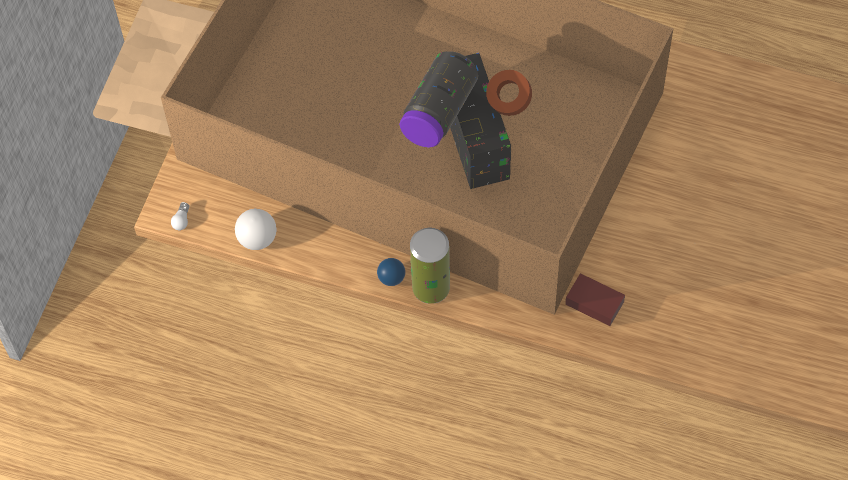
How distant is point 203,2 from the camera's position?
12.487 feet

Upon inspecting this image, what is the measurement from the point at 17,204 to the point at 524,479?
0.96m

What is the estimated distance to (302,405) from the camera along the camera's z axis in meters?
3.41

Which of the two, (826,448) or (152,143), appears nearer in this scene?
(826,448)

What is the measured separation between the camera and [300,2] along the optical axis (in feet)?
9.85

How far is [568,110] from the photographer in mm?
2901

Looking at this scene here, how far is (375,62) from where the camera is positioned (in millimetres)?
2948

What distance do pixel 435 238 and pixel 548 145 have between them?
0.998 feet

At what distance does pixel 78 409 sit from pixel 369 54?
89.5cm

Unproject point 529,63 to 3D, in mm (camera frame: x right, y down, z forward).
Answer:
(157, -263, 2941)

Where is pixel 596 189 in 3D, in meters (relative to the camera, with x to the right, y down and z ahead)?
(0.233, -0.068, 2.670)

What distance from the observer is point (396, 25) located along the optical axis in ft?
9.77

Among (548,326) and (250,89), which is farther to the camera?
(250,89)

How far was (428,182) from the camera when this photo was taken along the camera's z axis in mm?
2849

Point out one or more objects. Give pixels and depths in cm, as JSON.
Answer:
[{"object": "ball", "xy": [255, 229], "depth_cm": 276.0}, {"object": "can", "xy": [430, 265], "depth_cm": 265.3}]

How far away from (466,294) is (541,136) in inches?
10.95

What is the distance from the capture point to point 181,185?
2859 millimetres

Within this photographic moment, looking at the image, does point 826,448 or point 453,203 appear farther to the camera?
point 826,448
